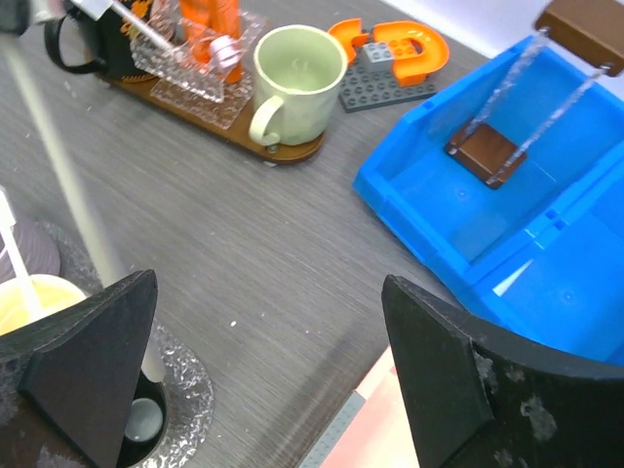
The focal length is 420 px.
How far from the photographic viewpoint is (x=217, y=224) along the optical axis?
1.421 ft

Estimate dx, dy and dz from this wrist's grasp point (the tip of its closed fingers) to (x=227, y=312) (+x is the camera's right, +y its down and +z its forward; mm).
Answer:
(-64, 57, 247)

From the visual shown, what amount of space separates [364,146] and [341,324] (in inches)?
8.54

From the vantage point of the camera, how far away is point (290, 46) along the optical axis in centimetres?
42.5

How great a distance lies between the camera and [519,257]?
36.2 cm

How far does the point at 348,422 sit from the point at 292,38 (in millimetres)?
351

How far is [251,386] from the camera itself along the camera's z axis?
1.217 feet

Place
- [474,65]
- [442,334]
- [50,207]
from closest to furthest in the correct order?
[442,334]
[50,207]
[474,65]

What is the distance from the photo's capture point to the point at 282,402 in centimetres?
37.0

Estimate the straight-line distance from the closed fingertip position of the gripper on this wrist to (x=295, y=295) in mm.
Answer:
269

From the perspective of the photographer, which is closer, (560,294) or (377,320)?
(377,320)

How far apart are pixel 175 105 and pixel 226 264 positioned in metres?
0.19

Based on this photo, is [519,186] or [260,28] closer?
[260,28]

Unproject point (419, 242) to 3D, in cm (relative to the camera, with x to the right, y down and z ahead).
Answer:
(10.1, 0.8, 41.4)

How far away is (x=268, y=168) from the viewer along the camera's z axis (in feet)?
1.55

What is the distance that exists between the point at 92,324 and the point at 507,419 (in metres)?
0.09

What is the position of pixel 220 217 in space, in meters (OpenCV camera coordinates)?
(-0.097, -0.017, 0.437)

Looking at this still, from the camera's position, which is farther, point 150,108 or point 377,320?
point 150,108

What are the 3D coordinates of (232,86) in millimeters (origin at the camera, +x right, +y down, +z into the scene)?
(-92, -170, 478)

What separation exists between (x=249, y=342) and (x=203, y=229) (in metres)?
0.12

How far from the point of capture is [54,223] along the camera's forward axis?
0.40m

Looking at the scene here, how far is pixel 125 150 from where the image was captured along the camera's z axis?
0.45 meters

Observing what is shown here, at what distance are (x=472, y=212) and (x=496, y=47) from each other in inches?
11.37

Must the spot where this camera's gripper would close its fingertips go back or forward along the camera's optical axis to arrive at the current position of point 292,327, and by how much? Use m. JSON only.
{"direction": "forward", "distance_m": 0.252}

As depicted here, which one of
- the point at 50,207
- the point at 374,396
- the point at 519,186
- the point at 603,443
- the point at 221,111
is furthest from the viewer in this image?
the point at 519,186

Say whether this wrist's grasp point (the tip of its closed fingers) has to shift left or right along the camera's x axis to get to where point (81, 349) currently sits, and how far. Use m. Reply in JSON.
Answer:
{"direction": "left", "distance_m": 0.035}

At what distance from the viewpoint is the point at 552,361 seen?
76mm
